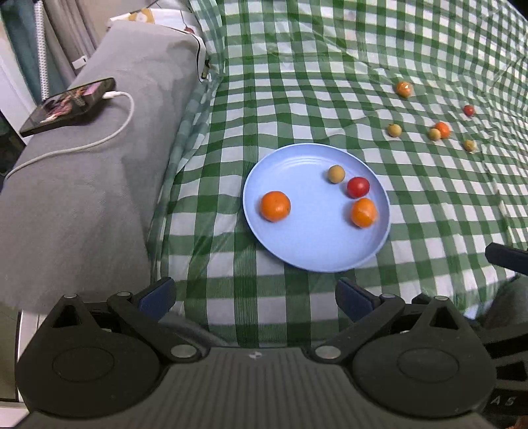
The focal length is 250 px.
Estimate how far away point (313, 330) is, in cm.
25.9
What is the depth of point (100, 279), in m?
0.192
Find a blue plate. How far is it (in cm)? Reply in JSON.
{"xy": [317, 237], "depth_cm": 30.3}
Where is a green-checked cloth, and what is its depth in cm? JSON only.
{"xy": [303, 70], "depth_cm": 49.7}
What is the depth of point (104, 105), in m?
0.225
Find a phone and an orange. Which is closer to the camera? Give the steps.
Phone: pixel (74, 106), depth ~ 20.6 cm
Orange: pixel (276, 206), depth ~ 29.7 cm
Compare the depths: 20.6 < 29.7
Closer to the camera: phone
